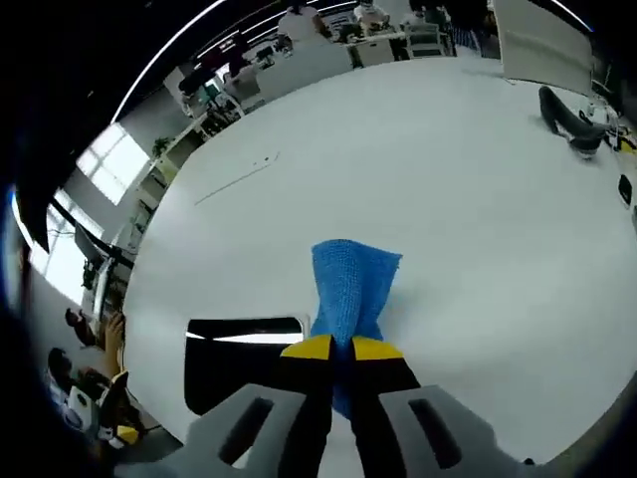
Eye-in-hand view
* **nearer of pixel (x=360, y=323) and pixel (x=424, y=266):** pixel (x=360, y=323)
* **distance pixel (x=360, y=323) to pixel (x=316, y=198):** 230 mm
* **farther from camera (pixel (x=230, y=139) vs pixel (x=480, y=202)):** pixel (x=230, y=139)
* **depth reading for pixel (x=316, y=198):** 309 mm
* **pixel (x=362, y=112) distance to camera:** 416 mm
